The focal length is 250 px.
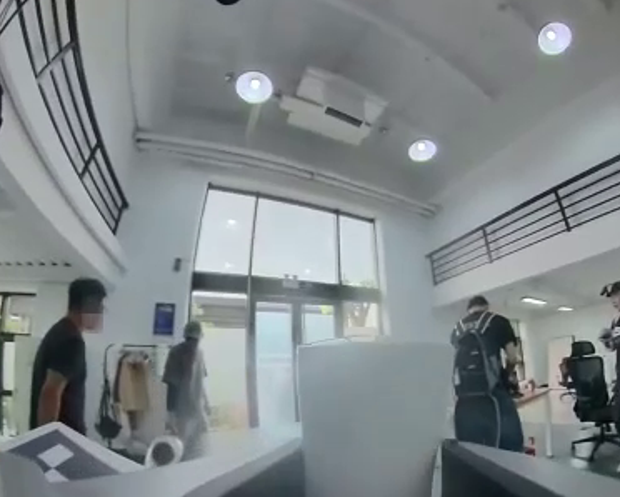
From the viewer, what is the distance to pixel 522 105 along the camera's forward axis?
4515mm

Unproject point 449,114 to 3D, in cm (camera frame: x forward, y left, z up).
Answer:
(557.7, -322.6, 357.0)

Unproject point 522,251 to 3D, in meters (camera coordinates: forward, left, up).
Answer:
(4.218, -4.473, 0.184)

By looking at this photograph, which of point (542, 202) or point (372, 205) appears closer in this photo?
point (542, 202)

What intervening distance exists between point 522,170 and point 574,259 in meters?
2.50

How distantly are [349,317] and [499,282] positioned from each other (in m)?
3.76

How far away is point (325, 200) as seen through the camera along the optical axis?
22.611 feet

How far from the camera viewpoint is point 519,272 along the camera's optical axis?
13.726 feet

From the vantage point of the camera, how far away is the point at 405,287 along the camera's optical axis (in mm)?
6460

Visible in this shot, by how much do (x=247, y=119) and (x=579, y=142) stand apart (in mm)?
7357

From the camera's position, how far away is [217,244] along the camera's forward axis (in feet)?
18.78

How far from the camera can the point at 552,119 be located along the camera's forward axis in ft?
13.00

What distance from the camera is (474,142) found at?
589.5cm

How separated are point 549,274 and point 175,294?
7.47m

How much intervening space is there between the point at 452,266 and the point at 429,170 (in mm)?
3137

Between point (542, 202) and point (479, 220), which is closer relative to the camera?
point (542, 202)

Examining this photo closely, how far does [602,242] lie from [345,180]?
5.78 meters

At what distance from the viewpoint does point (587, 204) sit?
3.05 metres

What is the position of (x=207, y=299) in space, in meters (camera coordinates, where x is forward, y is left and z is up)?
(5.209, 2.152, -0.974)

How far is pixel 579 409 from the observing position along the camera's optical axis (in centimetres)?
153.0
